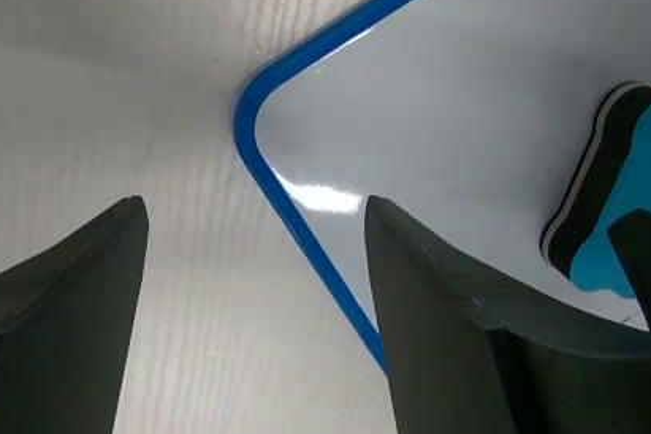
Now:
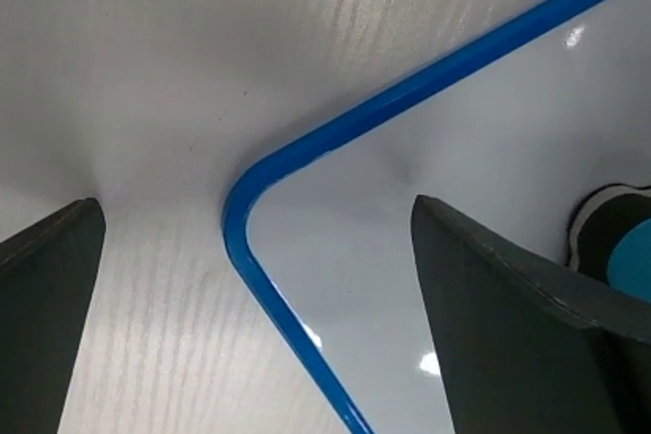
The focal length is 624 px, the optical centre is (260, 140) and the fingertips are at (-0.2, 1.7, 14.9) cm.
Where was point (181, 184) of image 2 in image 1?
[203, 96]
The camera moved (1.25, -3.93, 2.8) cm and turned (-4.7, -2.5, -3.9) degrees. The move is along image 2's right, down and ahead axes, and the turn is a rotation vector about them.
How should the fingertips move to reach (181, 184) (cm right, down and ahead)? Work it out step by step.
Match in image 1: (203, 96)
Lens distortion: small
Corrected for the turn = (203, 96) rotated by (4.7, 2.5, 3.9) degrees = (235, 41)
Parallax in y = 41 - 184 = -143 px
Pixels from centre = 41 - 140 = -99 px
Depth = (focal length * move down - pixels from centre * move ahead) / parallax = (624 * (-3.93) - (-99) * 2.8) / (-143) = (-2452.32 - (-277.2)) / (-143) = -2175.12 / (-143) = 15.2 cm
Right of the camera = (x - centre x) * depth / focal length = (181 - 260) * 15.2 / 624 = -1.9 cm
Down from the camera = (y - centre y) * depth / focal length = (184 - 140) * 15.2 / 624 = 1.1 cm
From the fingertips = (right, down, depth) - fingertips = (-1.9, 1.1, 15.2) - (-0.2, 1.7, 14.9) = (-1.7, -0.6, 0.3) cm
Between the fingers? maybe
